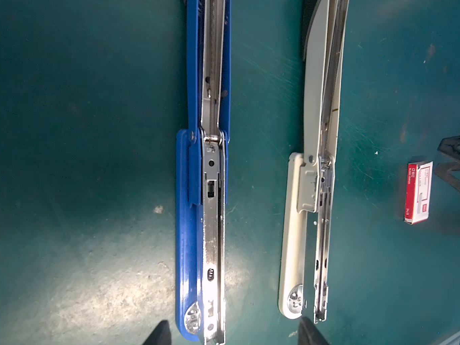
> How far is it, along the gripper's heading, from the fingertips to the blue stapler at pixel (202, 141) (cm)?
About 8.1 cm
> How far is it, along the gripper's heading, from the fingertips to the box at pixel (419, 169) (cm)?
About 21.2 cm
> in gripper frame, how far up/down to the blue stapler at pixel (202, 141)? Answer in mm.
Up: 54 mm
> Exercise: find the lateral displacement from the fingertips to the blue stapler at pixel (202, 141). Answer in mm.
Left: 17 mm
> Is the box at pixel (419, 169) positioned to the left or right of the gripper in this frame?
Right
